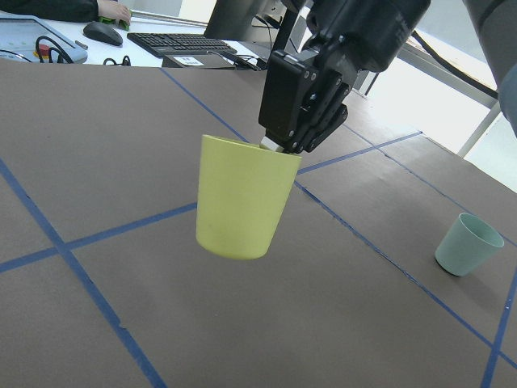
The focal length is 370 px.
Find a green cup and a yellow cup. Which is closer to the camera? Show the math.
Green cup: pixel (471, 240), depth: about 57.8 cm
Yellow cup: pixel (246, 179), depth: about 28.1 cm
Depths: 28.1 < 57.8
Answer: yellow cup
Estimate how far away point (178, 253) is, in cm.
42.8
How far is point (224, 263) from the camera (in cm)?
44.3
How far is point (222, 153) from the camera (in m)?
0.277
